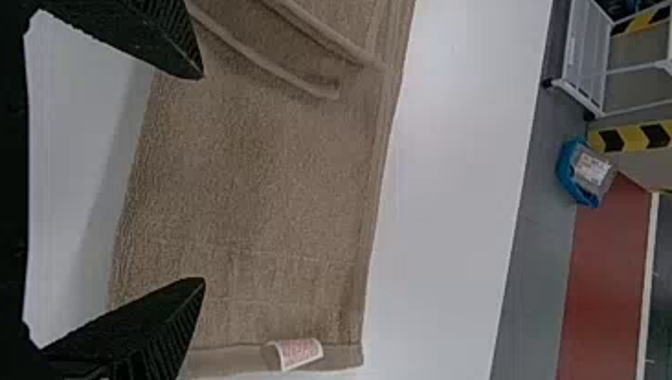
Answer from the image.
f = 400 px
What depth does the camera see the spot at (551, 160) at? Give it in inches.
About 71.6 in.
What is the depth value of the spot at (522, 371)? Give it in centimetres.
About 166.2 cm.
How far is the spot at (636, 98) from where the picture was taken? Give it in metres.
About 1.786 m.
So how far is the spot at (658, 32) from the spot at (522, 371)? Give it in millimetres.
About 1738 mm.
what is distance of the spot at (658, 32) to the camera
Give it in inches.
About 71.1 in.
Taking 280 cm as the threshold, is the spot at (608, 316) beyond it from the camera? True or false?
False.
